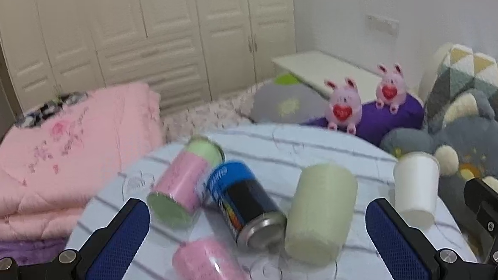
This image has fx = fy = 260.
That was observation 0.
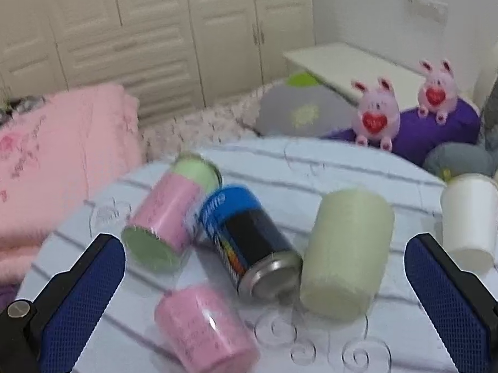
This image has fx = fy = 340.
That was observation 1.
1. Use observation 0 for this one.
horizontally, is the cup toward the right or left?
right
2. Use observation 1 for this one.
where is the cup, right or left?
right
